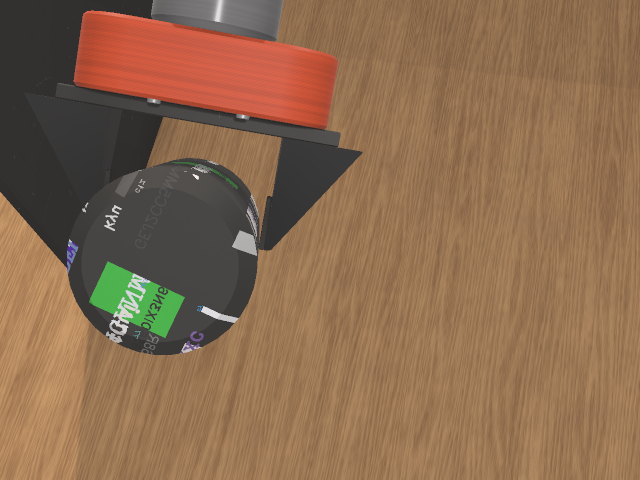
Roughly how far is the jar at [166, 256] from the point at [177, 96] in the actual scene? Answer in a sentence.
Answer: In the real scene, the jar at [166, 256] and the point at [177, 96] are separated by 0.072 meters, point to point.
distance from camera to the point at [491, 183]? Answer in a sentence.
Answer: The distance from the camera to the point at [491, 183] is 1.477 meters.
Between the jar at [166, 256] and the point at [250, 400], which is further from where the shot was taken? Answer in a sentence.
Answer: In this photo, of the point at [250, 400] and the jar at [166, 256], the more distant one is the point at [250, 400].
